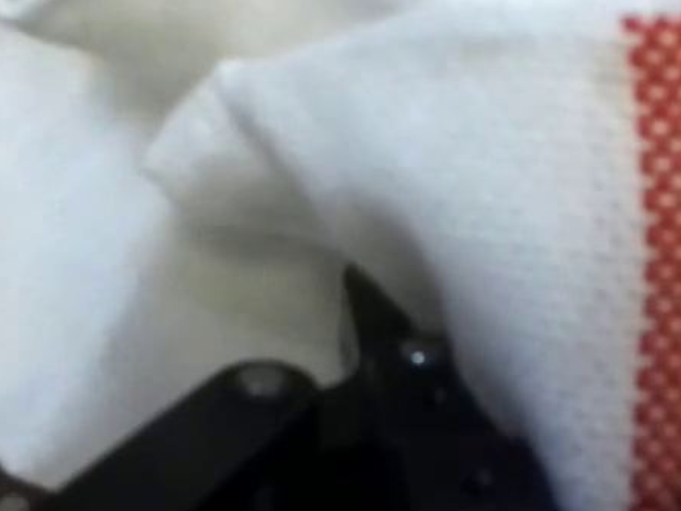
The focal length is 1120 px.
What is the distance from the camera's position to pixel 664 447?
112 mm

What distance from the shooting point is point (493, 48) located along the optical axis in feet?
0.354

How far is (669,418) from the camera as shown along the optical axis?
0.110 m

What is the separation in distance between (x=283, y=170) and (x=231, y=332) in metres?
0.036

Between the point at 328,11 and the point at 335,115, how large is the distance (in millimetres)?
18

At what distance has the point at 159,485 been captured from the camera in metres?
0.104

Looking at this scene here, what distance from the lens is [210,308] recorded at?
0.159 m

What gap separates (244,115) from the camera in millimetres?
131

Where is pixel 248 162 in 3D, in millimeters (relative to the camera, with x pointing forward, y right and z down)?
(136, -11, -11)

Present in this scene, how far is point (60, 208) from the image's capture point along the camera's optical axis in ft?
0.523

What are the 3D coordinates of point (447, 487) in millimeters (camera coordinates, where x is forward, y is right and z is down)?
(100, 9, 20)

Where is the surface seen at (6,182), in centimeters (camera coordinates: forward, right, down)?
(16.1, -4.9, -1.1)

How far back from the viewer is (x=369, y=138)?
0.118 metres

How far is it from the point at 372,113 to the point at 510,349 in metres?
0.028

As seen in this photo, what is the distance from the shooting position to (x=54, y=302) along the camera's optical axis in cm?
16.0
